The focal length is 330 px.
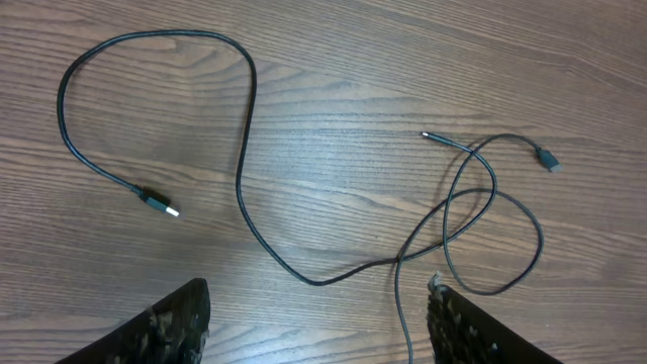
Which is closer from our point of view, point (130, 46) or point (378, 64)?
point (130, 46)

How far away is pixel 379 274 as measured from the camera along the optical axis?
1.270 ft

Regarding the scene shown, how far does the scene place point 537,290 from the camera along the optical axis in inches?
17.29

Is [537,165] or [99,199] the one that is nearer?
[99,199]

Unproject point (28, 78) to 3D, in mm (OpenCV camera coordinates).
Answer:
(-274, -97, 302)

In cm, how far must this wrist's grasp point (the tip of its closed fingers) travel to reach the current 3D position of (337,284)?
29.3

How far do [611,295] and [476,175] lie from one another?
0.286 m

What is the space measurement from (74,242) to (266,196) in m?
0.189

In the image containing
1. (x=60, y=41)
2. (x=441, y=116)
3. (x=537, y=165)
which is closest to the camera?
(x=60, y=41)

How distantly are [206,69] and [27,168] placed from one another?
0.190m

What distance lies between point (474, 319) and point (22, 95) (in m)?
0.403

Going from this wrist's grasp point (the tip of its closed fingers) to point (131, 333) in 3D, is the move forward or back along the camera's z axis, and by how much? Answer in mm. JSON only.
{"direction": "back", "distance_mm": 33}

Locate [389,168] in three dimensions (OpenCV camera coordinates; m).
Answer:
(0.076, -0.017, 0.385)

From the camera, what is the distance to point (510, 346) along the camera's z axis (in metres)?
0.060

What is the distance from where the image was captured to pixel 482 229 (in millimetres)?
416

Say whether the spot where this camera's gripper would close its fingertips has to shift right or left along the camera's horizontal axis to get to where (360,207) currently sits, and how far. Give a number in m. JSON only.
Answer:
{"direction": "right", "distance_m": 0.042}

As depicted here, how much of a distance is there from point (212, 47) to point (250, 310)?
0.924ft

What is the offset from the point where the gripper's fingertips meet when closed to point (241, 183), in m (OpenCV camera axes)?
(-0.087, -0.033, 0.253)

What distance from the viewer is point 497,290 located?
1.393ft

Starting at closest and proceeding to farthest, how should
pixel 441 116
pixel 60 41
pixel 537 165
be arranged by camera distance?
pixel 60 41 → pixel 441 116 → pixel 537 165

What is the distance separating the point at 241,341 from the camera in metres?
0.354

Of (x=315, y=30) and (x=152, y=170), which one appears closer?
(x=152, y=170)

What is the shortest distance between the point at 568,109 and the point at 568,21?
11.7 centimetres

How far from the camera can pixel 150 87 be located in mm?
325

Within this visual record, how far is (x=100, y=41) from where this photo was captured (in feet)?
1.029

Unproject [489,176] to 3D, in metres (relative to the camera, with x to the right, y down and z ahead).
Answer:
(0.210, -0.008, 0.416)

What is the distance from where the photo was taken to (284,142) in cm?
35.6
